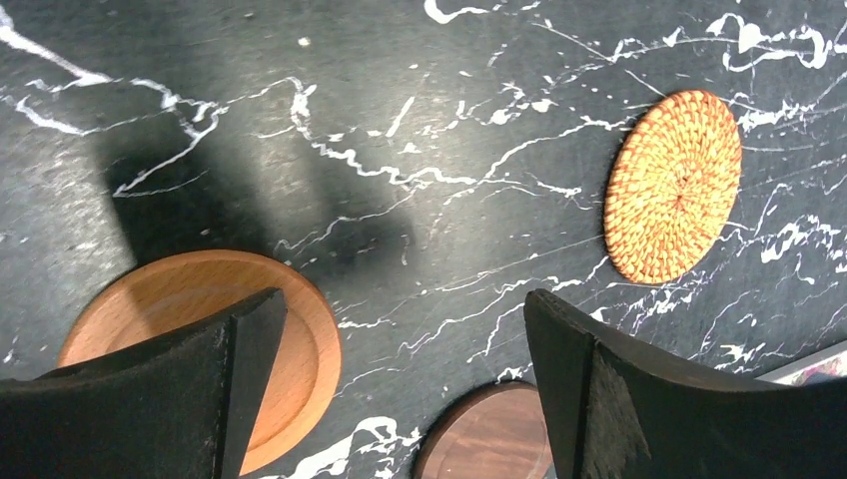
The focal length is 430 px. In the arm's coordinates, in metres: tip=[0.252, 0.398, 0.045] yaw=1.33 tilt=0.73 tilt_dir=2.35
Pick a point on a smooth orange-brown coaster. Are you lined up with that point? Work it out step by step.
Smooth orange-brown coaster: pixel (175, 291)
Spot straight below the gripper: (374, 271)
Offset right in the image ≈ -0.069 m
Offset up in the image ≈ 0.008 m (as if seen from straight overhead; perspective puts the point's pixel below the landing spot)
Image right, in the arm's axes = (cos(yaw), sin(yaw)) = (cos(1.33), sin(1.33)) = (0.238, 0.971)
Image up, in the arm's axes = (-sin(yaw), cos(yaw)) = (-0.971, 0.238)
Move = offset right × image right + offset up × image up = -0.069 × (0.238, 0.971) + 0.008 × (-0.971, 0.238) = (-0.024, -0.065) m
Goal = tip + move = (0.252, 0.398) + (-0.024, -0.065) = (0.228, 0.333) m
Distance to move = √((-0.024)² + (-0.065)²) = 0.069 m
Lined up (within 0.02 m)? 0.069 ≥ 0.02, so no
